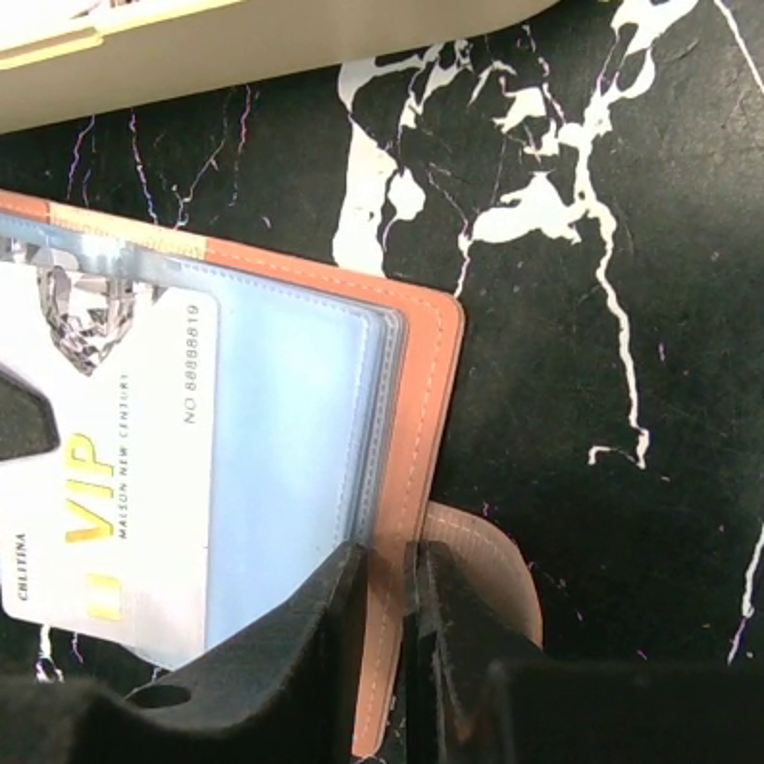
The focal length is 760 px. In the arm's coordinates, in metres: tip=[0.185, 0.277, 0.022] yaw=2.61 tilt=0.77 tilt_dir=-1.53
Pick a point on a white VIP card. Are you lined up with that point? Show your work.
White VIP card: at (104, 514)
Where the gripper would land if lowered straight down: (395, 546)
Offset right in the picture ≈ -0.069 m
Offset up in the picture ≈ 0.000 m
Picture right, in the arm's axes = (cos(yaw), sin(yaw)) = (cos(2.61), sin(2.61)) = (-0.862, 0.507)
Picture up, in the arm's axes = (-sin(yaw), cos(yaw)) = (-0.507, -0.862)
Move = offset right × picture right + offset up × picture up = -0.069 × (-0.862, 0.507) + 0.000 × (-0.507, -0.862) = (0.059, -0.035) m
Target = tip + move = (0.185, 0.277) + (0.059, -0.035) = (0.244, 0.242) m
Distance to move = √(0.059² + (-0.035)²) = 0.069 m
Lined up (within 0.02 m)? 0.069 ≥ 0.02, so no
